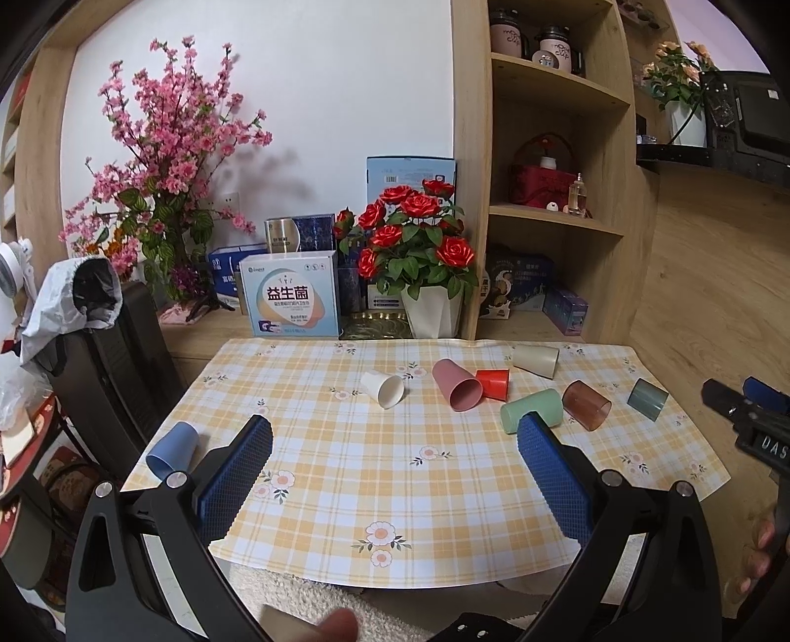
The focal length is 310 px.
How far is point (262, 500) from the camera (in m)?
0.36
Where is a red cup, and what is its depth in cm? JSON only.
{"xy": [494, 382], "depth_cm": 55.5}
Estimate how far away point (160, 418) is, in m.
0.68
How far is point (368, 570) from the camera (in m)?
0.28
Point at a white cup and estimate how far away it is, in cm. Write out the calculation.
Location: (385, 388)
Opposite edges: (367, 371), (399, 401)
Size in pixels = √((399 - 367)² + (401 - 371)²) = 44 px
Real size ≈ 8.5 cm
Distance = focal length · real size / size in pixels = 310 · 8.5 / 44 = 59.9 cm
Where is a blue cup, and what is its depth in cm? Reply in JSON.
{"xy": [171, 453], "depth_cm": 35.0}
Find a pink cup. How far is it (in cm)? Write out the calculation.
Location: (470, 393)
Opposite edges: (442, 393), (471, 373)
Size in pixels = √((471 - 442)² + (393 - 373)²) = 35 px
Real size ≈ 6.3 cm
Distance = focal length · real size / size in pixels = 310 · 6.3 / 35 = 55.8 cm
